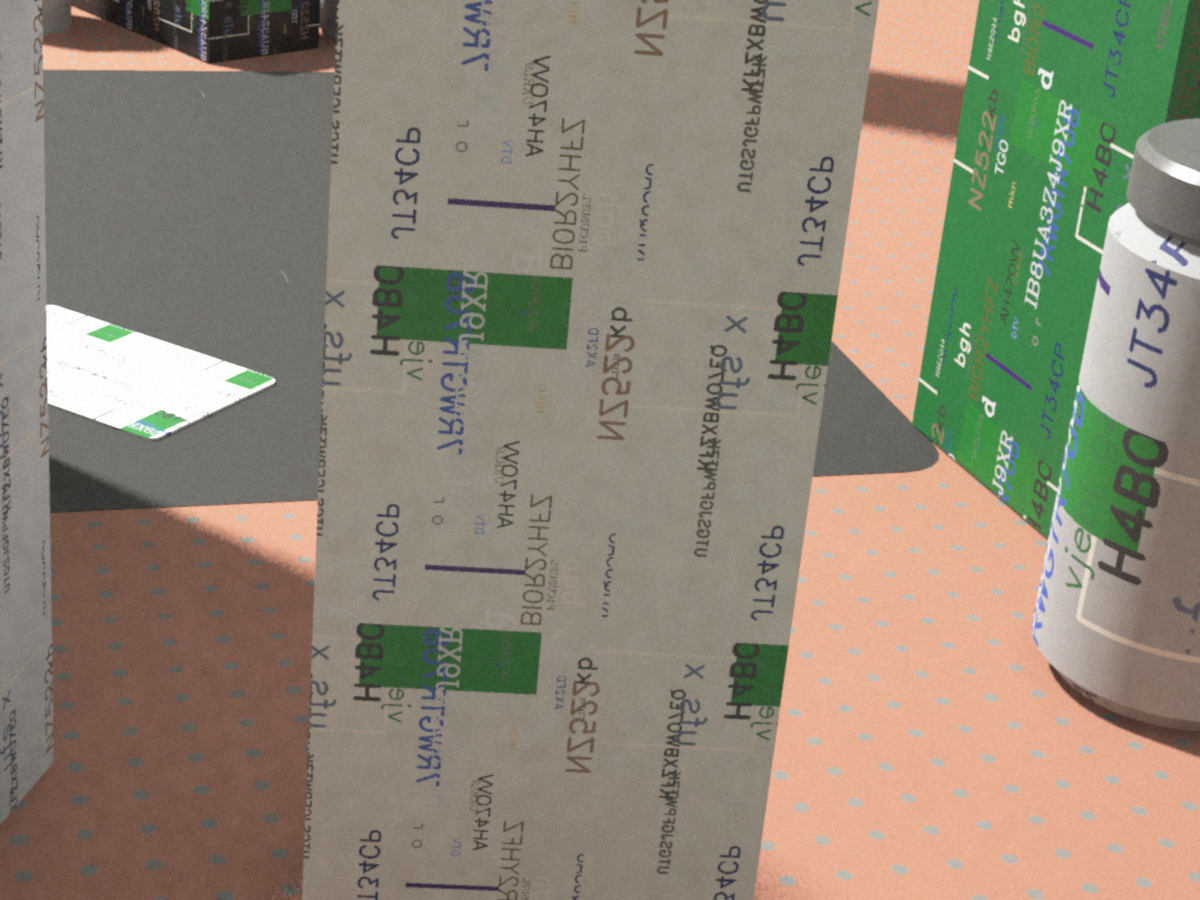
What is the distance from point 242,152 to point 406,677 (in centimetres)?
52.0

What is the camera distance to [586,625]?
1.087 ft

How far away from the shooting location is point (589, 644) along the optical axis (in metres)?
0.333

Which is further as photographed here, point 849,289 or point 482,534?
point 849,289

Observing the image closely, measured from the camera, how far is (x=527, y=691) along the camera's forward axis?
1.100 feet

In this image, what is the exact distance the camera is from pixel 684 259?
308 millimetres

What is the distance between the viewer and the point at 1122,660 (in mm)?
494

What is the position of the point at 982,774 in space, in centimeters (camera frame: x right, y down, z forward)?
(8.1, 6.9, 47.7)

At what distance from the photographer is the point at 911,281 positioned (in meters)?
0.759

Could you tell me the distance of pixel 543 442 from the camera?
31.8cm

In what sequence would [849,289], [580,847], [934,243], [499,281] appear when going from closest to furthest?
[499,281] → [580,847] → [849,289] → [934,243]

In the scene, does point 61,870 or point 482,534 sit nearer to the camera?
point 482,534

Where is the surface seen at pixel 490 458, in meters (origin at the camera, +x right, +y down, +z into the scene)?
(-0.016, 0.001, 0.319)

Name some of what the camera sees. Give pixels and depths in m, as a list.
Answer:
- card (137, 377): 0.626 m

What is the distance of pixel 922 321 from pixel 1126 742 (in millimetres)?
254

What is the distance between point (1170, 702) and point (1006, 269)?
14.4cm

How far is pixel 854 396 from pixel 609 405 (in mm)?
353

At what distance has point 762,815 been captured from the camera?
13.65 inches
